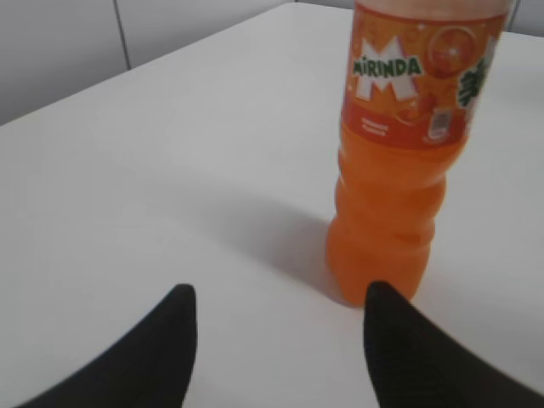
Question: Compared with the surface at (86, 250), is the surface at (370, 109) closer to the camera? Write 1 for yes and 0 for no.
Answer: 1

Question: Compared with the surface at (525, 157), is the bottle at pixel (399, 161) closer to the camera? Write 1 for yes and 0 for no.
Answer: 1

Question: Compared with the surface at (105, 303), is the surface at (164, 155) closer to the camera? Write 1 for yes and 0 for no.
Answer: 0

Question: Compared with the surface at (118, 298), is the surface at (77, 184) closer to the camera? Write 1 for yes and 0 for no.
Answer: 0

